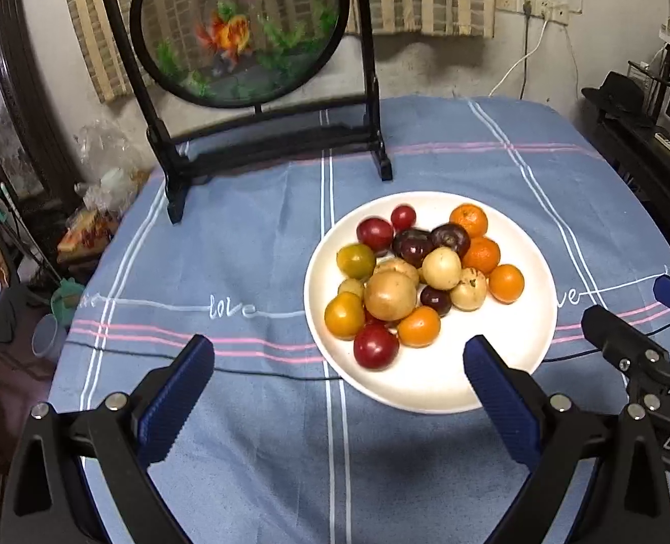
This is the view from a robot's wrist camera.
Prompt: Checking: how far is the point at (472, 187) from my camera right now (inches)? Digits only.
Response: 15.5

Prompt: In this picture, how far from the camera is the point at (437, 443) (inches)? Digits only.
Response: 9.0

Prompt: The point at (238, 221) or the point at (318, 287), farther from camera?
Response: point at (238, 221)

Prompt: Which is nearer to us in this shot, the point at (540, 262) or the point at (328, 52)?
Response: point at (540, 262)

